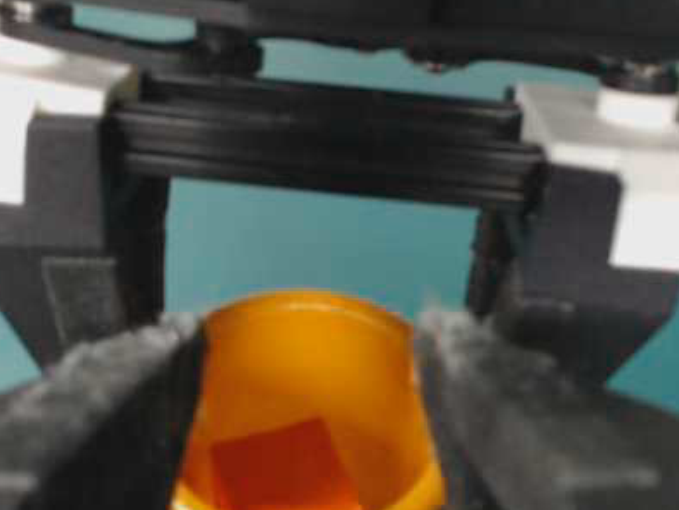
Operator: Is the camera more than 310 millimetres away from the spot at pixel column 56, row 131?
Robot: No.
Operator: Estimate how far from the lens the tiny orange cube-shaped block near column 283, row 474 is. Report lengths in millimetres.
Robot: The depth is 158 millimetres.
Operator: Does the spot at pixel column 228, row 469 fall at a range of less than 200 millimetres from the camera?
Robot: Yes.
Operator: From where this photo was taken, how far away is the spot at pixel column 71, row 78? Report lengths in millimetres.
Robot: Depth: 146 millimetres.
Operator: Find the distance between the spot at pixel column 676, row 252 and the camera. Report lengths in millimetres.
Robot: Around 148 millimetres.
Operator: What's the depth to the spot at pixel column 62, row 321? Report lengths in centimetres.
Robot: The depth is 15.2 centimetres.
